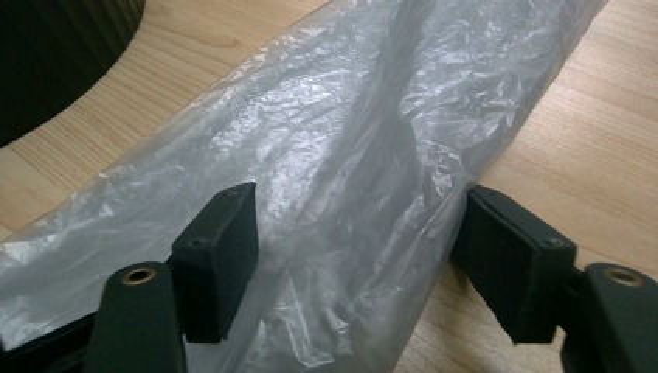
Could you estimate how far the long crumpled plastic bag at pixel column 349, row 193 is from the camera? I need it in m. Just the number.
0.09
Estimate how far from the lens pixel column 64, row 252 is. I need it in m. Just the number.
0.10
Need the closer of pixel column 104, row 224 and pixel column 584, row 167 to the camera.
pixel column 104, row 224
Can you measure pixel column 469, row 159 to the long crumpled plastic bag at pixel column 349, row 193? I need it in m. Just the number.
0.03
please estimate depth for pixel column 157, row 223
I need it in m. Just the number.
0.09
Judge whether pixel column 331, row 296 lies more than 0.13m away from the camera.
No
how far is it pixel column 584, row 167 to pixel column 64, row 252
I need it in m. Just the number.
0.18
